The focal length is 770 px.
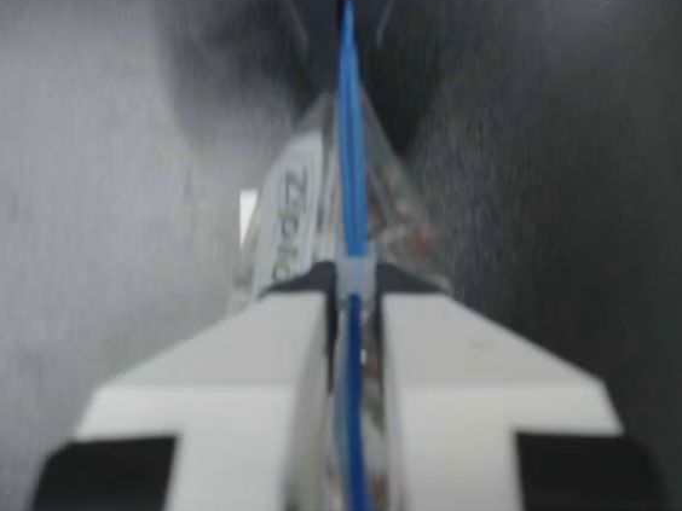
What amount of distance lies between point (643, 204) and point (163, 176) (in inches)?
7.39

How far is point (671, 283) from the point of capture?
0.304 m

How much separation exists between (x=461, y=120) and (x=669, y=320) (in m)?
0.114

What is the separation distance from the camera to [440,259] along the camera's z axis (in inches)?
11.72

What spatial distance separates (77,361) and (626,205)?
22.0 cm

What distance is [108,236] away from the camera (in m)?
0.289

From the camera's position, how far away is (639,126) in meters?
0.306

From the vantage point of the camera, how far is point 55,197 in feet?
0.947

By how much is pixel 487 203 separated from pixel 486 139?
25 millimetres

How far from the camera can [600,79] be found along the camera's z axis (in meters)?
0.306

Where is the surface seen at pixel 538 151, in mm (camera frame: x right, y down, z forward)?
(78, -41, 303)

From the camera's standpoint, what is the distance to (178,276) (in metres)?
0.290

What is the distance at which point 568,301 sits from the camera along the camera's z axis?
300mm

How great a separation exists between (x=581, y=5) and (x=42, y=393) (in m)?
0.257

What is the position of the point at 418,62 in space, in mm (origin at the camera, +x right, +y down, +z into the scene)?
(31, -76, 301)

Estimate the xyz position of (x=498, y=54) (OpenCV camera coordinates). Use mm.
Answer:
(62, -79, 304)

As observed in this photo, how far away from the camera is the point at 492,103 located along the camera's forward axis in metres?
0.302

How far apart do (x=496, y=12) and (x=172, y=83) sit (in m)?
0.130
